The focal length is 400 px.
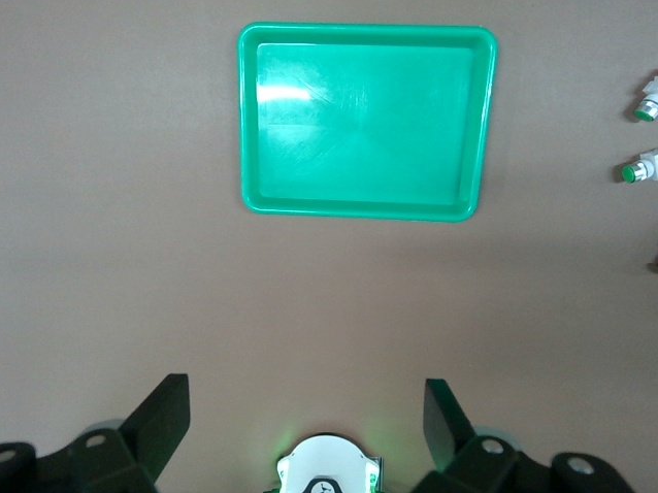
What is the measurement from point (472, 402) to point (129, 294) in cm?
61.4

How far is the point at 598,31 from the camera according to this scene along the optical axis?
0.516 m

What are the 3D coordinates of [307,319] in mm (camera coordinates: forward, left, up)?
(658, 35, -120)

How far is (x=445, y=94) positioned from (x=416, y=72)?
4.9 centimetres

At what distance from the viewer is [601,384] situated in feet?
2.166

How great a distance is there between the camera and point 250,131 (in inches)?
22.27

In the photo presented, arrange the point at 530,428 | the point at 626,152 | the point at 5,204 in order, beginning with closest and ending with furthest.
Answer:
the point at 626,152 < the point at 5,204 < the point at 530,428

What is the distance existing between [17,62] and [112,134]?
15.8cm

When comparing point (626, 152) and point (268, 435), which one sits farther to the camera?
point (268, 435)

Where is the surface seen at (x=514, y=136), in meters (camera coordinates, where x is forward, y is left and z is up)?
(0.559, -0.261, 0.155)

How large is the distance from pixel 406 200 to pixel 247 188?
23.5 centimetres

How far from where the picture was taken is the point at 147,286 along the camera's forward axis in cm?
66.0

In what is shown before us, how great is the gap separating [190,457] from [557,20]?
3.047 ft

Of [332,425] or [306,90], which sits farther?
[332,425]

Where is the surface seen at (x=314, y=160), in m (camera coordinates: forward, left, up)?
(0.586, 0.022, 0.126)

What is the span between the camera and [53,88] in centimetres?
57.9

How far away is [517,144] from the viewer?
1.843 feet

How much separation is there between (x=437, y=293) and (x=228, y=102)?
42.6 cm

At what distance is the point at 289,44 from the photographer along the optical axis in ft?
1.784

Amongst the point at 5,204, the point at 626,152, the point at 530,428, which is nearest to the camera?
the point at 626,152

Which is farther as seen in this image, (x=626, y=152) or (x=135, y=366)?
(x=135, y=366)

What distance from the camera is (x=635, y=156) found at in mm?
557

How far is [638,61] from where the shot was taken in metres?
0.523
